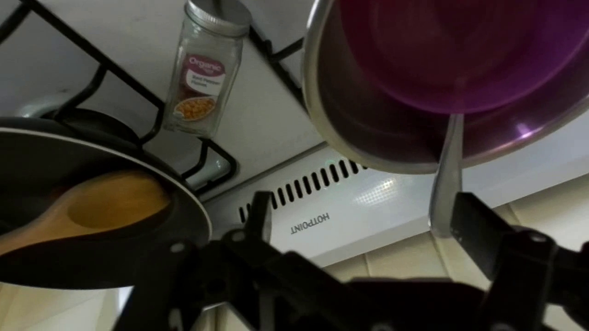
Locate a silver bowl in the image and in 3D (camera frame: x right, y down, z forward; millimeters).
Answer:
[349,108], at (32, -35, 204)

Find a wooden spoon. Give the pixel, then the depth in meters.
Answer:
(115, 197), 0.323 meters

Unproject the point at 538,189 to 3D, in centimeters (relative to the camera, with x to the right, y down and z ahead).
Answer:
(22.3, 2.1, 31.3)

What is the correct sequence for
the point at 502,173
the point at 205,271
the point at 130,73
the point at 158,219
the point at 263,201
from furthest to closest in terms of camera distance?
1. the point at 158,219
2. the point at 502,173
3. the point at 130,73
4. the point at 263,201
5. the point at 205,271

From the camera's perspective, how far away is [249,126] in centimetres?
33.8

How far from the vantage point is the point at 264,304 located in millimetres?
97

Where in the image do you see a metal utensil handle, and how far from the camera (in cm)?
(447, 179), 21.3 cm

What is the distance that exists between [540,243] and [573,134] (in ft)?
0.82

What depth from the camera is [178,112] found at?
0.26m

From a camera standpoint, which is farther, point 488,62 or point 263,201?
point 488,62

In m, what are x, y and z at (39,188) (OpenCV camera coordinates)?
(-0.254, 0.021, 0.333)

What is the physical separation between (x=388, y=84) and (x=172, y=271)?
16.0 cm

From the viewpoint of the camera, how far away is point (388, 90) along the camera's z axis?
0.20 meters

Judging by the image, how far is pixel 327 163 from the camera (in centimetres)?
35.5

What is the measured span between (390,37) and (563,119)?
0.369 feet

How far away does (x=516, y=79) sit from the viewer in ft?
0.63

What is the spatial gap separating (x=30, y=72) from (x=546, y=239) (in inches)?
14.57

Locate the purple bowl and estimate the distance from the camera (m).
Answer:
(451, 50), 0.199 m

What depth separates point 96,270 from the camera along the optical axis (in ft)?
1.30

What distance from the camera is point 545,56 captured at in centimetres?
18.2

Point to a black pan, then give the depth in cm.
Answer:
(68, 267), 38.6 cm

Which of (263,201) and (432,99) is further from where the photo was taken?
(432,99)
